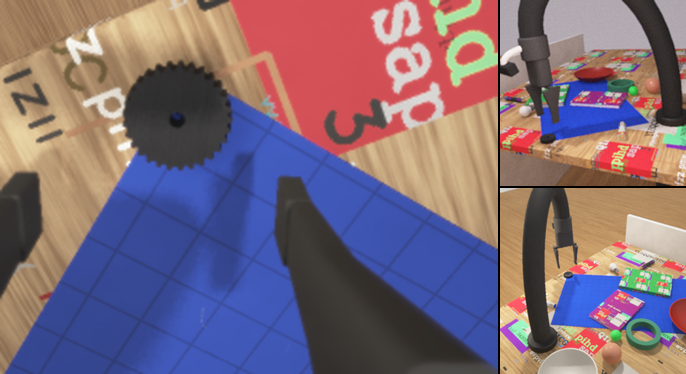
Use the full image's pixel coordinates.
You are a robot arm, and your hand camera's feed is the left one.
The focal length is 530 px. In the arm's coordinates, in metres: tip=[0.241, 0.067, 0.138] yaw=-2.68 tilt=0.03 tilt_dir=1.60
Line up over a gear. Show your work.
Gear: pixel (177, 133)
Going straight down, the gripper lands at: (170, 142)
Offset right in the picture ≈ 0.003 m
Offset up in the picture ≈ 0.003 m
Picture right, in the arm's axes = (cos(yaw), sin(yaw)) = (cos(-2.68), sin(-2.68)) = (-0.895, -0.445)
Picture up, in the arm's axes = (-sin(yaw), cos(yaw)) = (0.445, -0.895)
Move = offset right × picture right + offset up × picture up = 0.003 × (-0.895, -0.445) + 0.003 × (0.445, -0.895) = (-0.001, -0.004) m
Goal = tip + move = (0.241, 0.067) + (-0.001, -0.004) = (0.240, 0.063) m
Distance to move = √((-0.001)² + (-0.004)²) = 0.004 m
Lined up before the move (within 0.02 m)? 0.004 < 0.02, so yes
